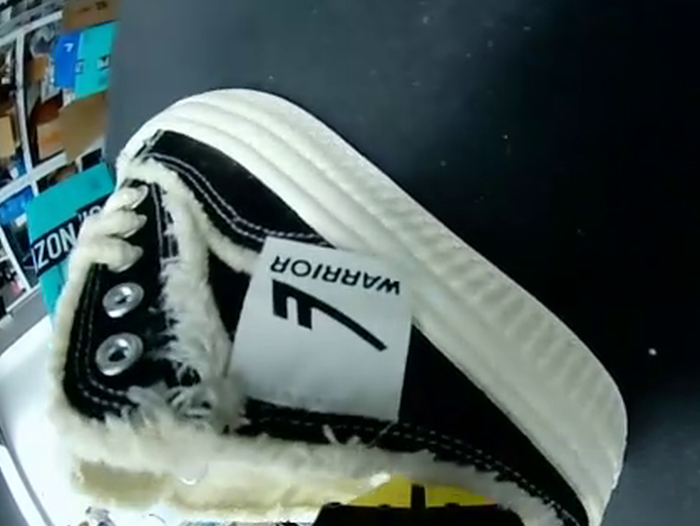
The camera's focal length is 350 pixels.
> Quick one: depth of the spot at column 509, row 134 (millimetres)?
76 mm
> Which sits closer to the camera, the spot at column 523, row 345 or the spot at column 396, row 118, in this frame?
The spot at column 523, row 345
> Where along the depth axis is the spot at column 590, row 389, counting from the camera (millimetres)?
70 mm
